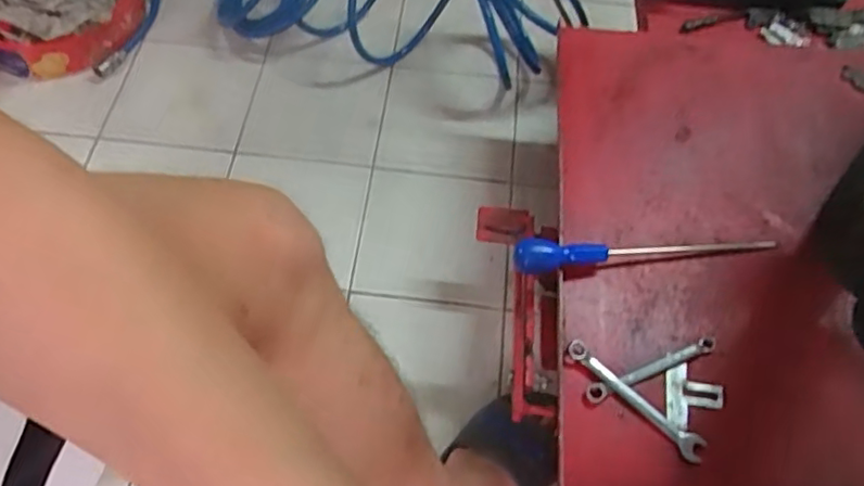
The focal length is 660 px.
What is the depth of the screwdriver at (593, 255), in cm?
66.3
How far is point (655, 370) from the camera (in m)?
0.614
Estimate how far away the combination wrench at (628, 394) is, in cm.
59.8
